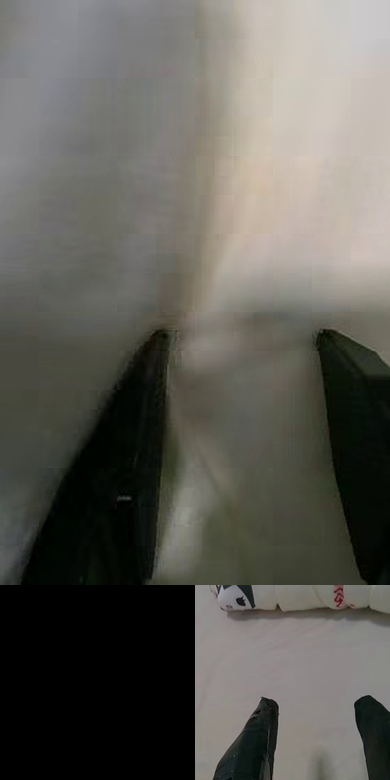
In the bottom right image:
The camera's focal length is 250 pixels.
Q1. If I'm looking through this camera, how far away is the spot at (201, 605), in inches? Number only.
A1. 19.9

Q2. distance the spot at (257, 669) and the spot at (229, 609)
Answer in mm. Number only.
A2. 129

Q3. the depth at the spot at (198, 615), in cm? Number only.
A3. 48.7

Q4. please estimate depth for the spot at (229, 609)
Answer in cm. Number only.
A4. 39.8

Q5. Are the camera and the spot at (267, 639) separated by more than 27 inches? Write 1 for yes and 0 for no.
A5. 0

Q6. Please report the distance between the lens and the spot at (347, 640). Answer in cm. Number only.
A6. 30.2

